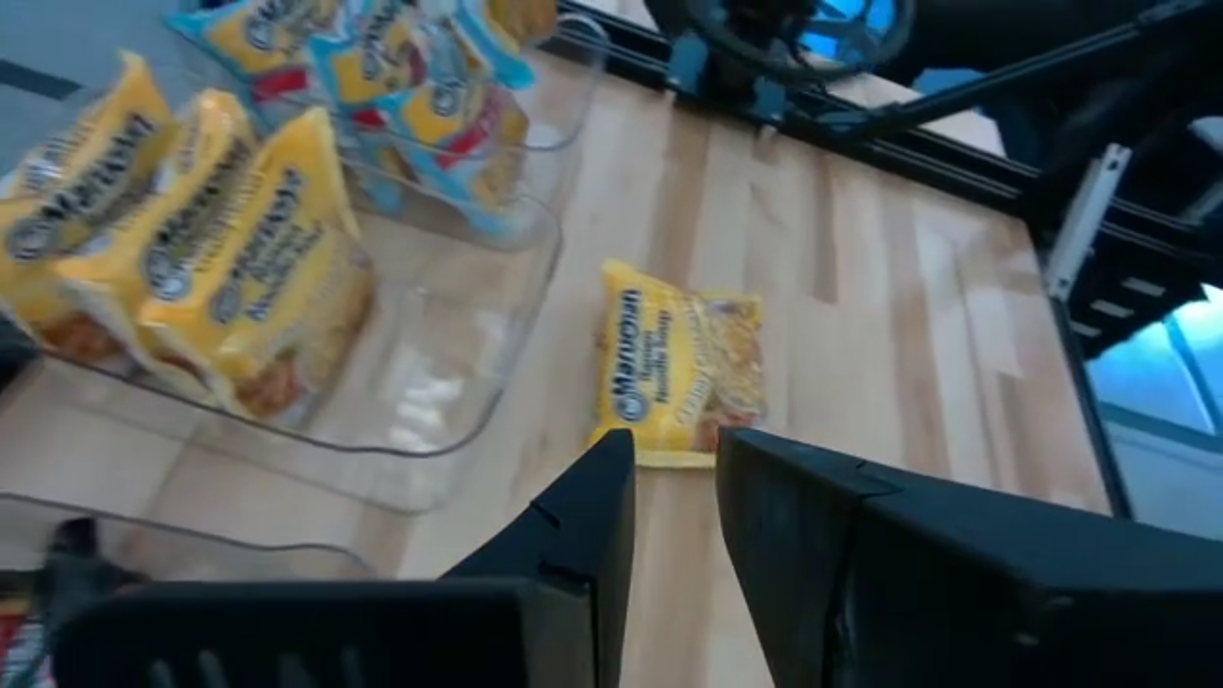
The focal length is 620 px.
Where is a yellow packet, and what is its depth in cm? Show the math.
Location: (681, 385)
Edges: (675, 466), (686, 292)
Size in the image = √((686 - 675)² + (466 - 292)²) = 174 px
Physical size ≈ 12.2 cm
Depth = focal length · physical size / size in the image = 620 · 12.2 / 174 = 43.5 cm
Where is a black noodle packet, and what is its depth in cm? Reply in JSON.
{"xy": [48, 593], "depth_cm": 22.1}
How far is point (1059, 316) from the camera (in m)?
0.601
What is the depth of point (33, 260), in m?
0.274
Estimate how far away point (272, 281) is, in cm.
30.6
